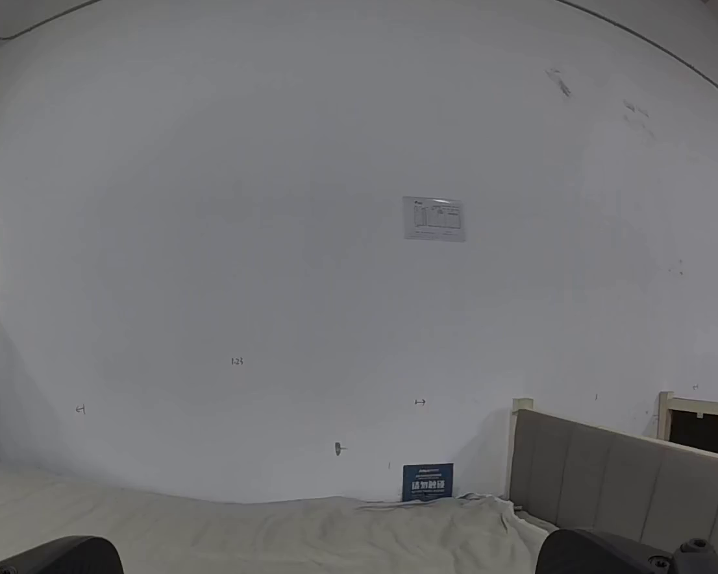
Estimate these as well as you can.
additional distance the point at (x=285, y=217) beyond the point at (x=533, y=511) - 438mm
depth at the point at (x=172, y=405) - 1107mm
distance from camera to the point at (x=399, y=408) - 1171mm
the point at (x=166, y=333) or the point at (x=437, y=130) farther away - the point at (x=437, y=130)
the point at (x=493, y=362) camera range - 1228mm
